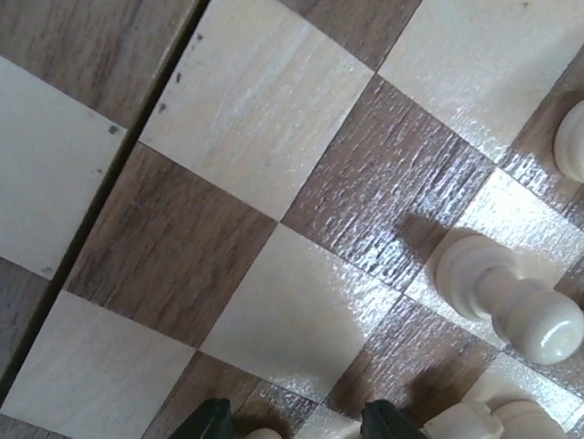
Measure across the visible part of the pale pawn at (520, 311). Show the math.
True span ≈ 2.9 cm
Opposite edges: (446, 250), (572, 353)
Span in the image = √((572 - 446)² + (353 - 250)²) = 163 px
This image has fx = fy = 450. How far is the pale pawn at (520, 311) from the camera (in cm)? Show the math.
Depth = focal length · true span / span in the image = 450 · 2.9 / 163 = 8.0 cm
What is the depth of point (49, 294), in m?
0.081
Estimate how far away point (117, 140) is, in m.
0.073
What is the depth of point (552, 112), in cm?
8.2
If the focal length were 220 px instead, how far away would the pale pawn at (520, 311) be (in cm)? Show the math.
Depth = focal length · true span / span in the image = 220 · 2.9 / 163 = 3.9 cm
